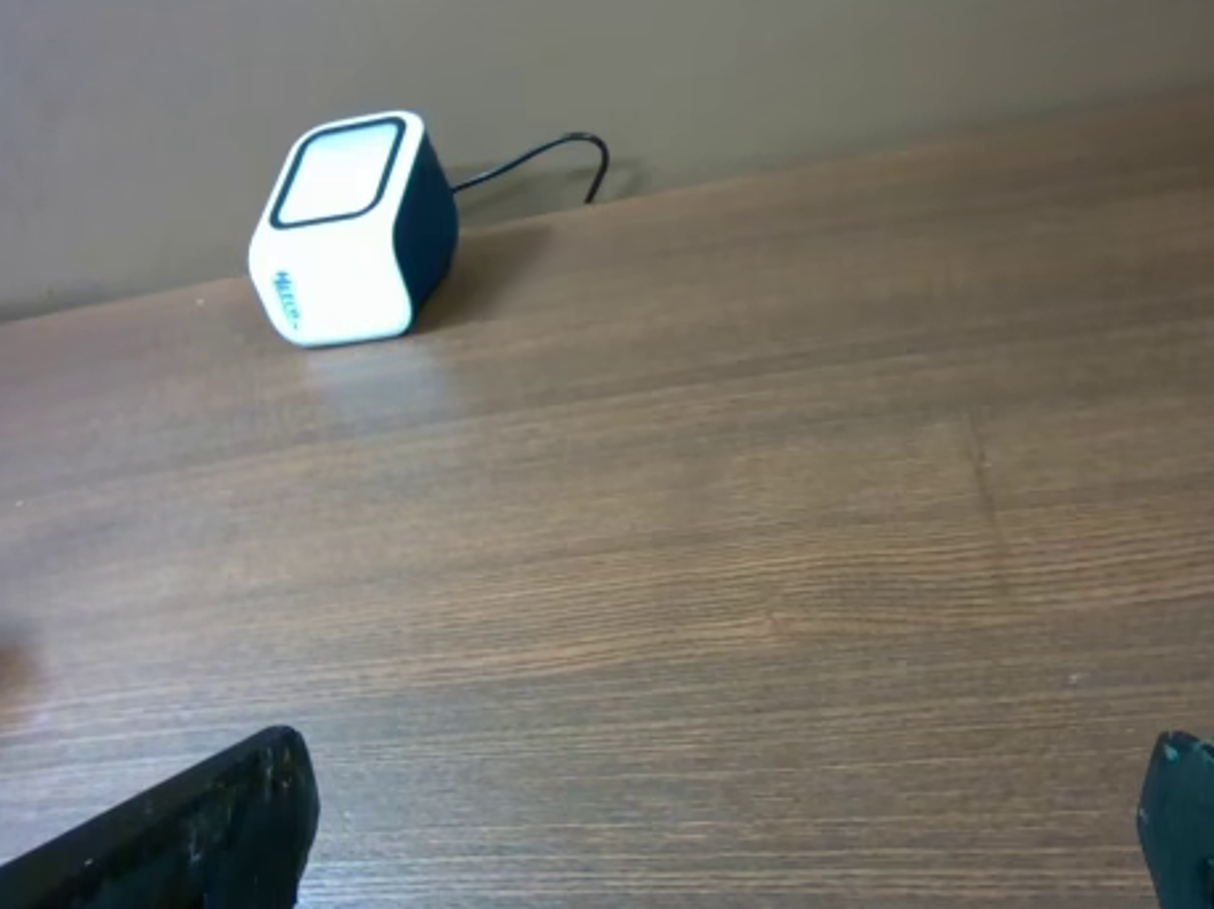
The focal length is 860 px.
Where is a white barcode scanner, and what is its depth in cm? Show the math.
Position in the image: (351, 250)
Edge pixels: (254, 241), (456, 216)
Apparent size = √((456 - 254)² + (241 - 216)²) = 204 px
Real size ≈ 11.1 cm
Distance from the camera = focal length × real size / apparent size = 860 × 11.1 / 204 = 46.8 cm
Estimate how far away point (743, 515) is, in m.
0.315
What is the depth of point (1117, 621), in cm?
24.9
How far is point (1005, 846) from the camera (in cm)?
20.7
